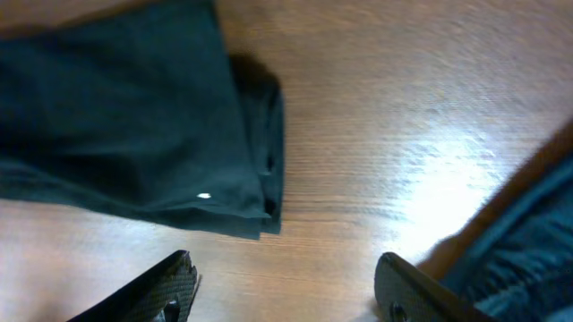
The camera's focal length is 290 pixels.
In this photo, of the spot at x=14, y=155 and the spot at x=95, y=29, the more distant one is the spot at x=14, y=155.
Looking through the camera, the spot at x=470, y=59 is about 6 inches away.
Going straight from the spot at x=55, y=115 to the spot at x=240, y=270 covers 8 inches.
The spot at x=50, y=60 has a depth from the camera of 7 inches.
